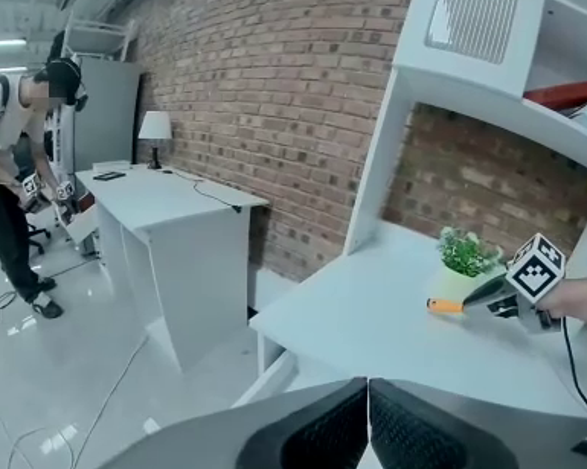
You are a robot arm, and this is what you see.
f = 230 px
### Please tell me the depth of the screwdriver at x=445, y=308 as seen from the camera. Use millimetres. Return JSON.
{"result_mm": 384}

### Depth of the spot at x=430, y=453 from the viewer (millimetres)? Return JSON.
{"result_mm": 42}

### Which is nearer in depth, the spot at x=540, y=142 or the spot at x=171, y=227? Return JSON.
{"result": "spot at x=540, y=142"}

